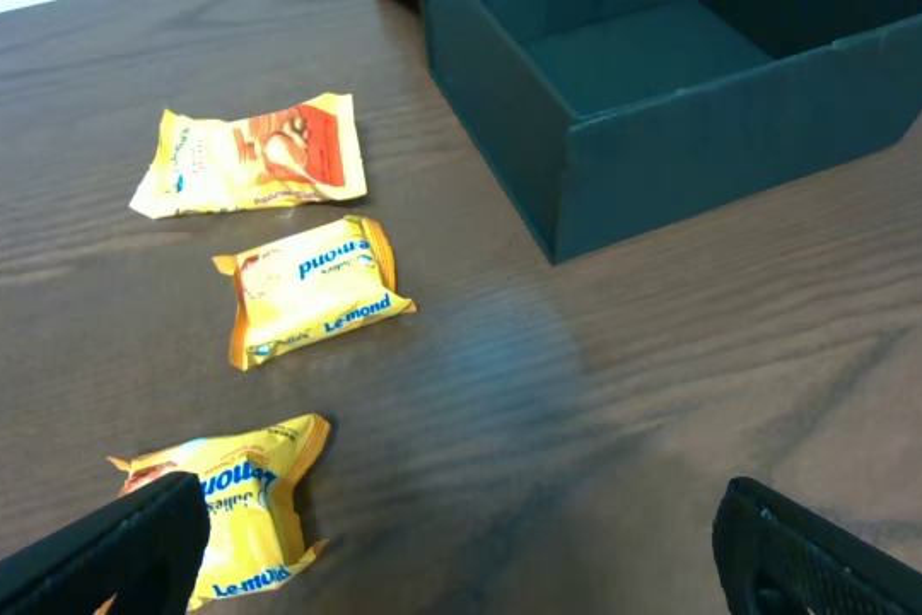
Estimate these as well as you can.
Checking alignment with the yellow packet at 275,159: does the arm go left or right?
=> left
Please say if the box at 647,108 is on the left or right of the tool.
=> right
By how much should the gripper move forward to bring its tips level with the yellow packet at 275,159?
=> ~214mm
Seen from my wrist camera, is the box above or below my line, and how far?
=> up 49mm
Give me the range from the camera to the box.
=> ~203mm
